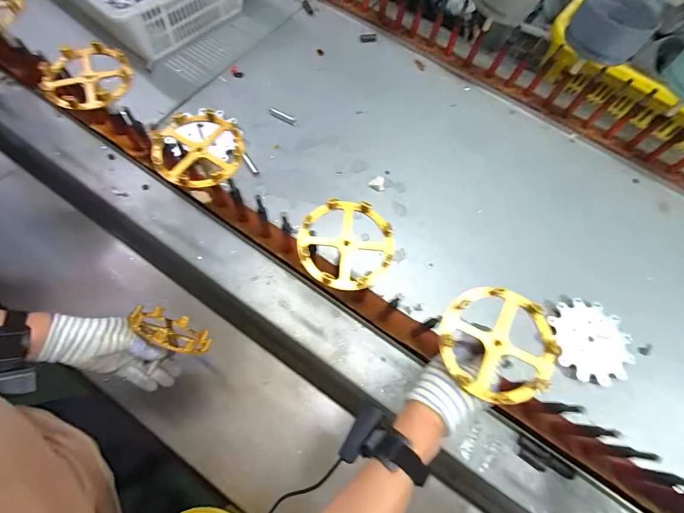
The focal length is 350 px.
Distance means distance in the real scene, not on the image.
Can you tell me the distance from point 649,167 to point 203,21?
108.1 cm

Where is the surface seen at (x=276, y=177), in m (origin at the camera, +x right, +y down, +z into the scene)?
(-0.133, -0.162, 0.713)

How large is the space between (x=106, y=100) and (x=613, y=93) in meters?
0.949

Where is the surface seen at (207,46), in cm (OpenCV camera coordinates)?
(-32.4, -50.7, 83.9)

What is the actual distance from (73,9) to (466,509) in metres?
1.462

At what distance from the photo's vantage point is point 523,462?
21.45 inches

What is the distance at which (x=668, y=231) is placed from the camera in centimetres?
72.2

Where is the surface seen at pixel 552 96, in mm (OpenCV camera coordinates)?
(479, -364, 793)

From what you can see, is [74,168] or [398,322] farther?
[74,168]

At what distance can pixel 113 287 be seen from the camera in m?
0.781

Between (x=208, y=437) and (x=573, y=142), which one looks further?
(x=573, y=142)

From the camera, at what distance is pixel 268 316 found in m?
0.605

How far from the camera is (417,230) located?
69.7 cm

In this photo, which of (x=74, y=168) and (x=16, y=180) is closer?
(x=74, y=168)

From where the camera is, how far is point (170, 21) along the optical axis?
763mm

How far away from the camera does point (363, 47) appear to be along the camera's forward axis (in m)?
0.879

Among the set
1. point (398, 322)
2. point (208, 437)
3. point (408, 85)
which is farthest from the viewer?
point (408, 85)

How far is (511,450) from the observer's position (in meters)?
0.552

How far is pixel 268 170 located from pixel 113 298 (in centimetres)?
44.9

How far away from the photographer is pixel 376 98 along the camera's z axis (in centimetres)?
81.4

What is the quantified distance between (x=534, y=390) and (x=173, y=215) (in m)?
0.637

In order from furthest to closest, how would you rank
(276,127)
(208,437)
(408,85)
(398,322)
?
(408,85) → (276,127) → (208,437) → (398,322)

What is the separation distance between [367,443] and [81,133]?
0.807 meters
